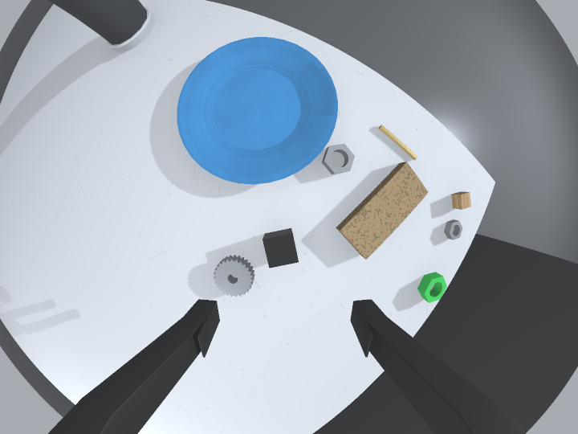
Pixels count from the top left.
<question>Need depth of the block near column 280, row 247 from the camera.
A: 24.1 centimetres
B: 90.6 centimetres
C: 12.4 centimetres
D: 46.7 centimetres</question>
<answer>A</answer>
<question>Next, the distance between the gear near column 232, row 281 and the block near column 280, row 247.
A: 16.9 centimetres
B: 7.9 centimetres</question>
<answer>B</answer>
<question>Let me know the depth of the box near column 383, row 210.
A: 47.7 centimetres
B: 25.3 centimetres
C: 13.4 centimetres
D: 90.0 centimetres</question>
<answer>B</answer>
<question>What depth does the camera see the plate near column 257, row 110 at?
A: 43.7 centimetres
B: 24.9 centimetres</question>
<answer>B</answer>
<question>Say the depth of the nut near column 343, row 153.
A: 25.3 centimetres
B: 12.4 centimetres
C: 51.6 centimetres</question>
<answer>A</answer>
